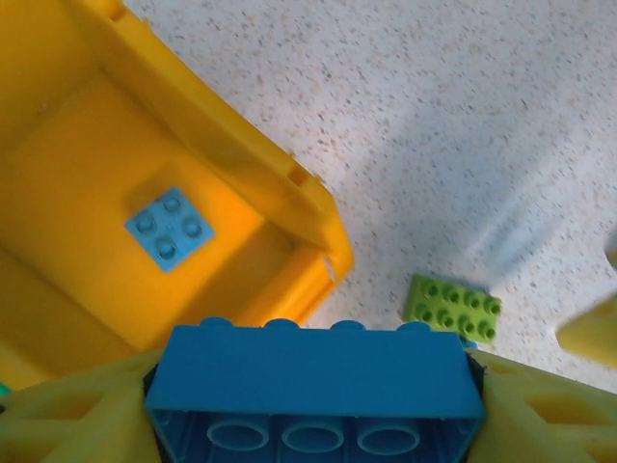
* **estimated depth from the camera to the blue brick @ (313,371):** 7.1 cm
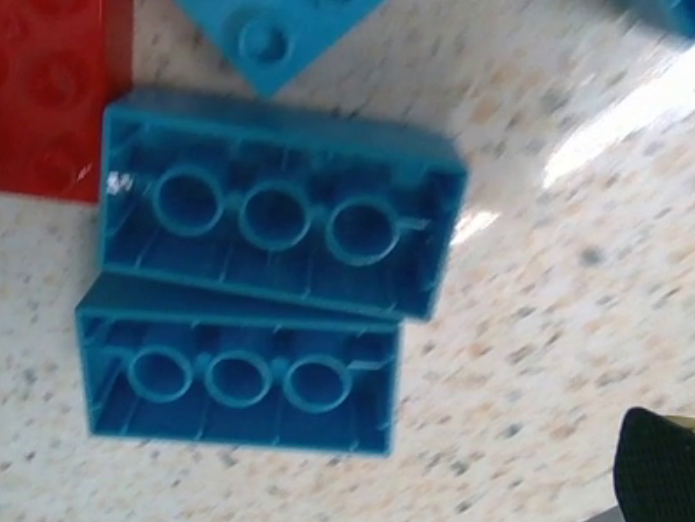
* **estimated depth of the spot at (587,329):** 15.9 cm
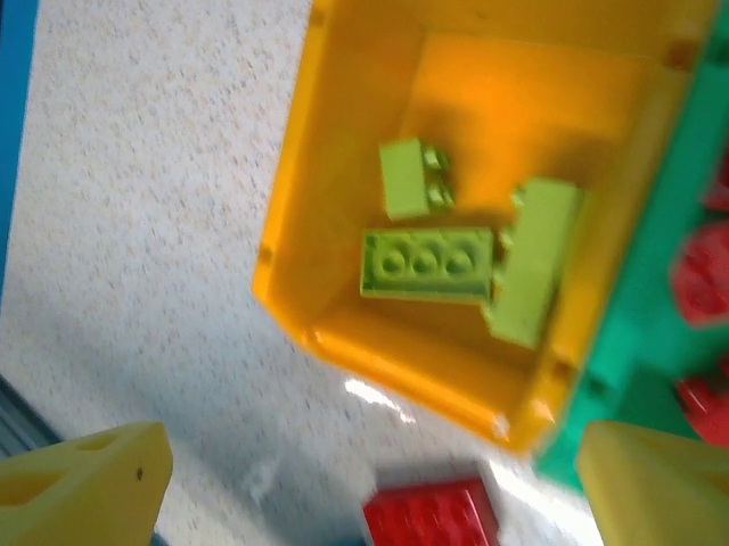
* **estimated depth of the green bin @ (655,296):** 11.5 cm
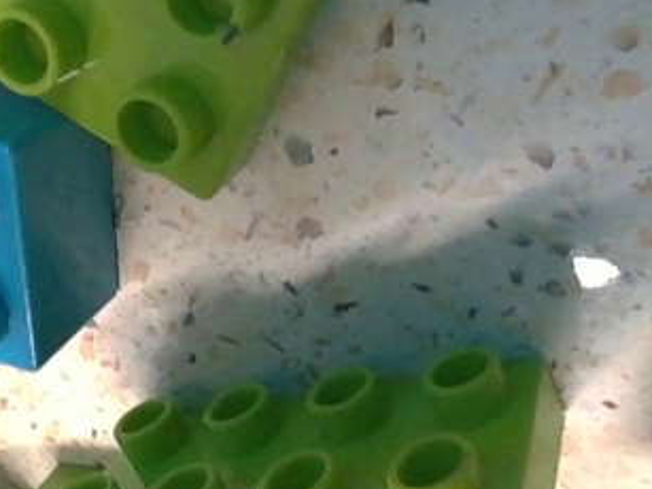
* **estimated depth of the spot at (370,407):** 10.3 cm
